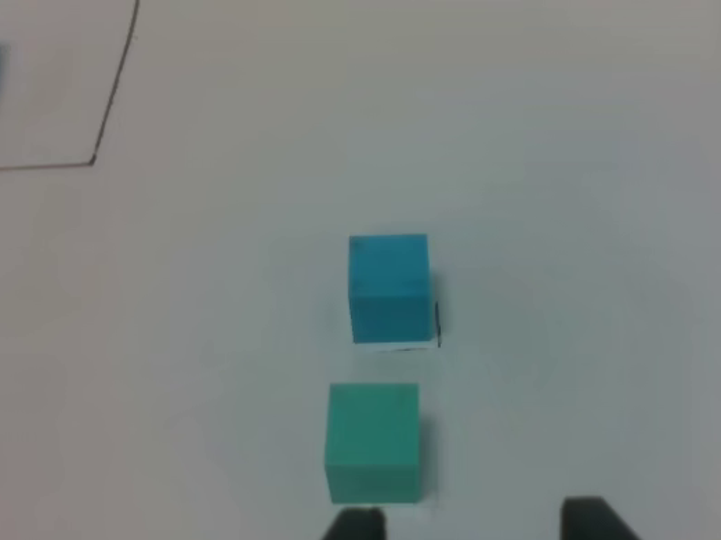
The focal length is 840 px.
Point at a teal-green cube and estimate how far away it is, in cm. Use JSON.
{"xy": [373, 442], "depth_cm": 36.1}
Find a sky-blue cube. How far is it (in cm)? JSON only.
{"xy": [390, 286], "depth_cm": 41.0}
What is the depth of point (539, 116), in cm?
56.0
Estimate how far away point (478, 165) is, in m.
0.528
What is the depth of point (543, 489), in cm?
39.2
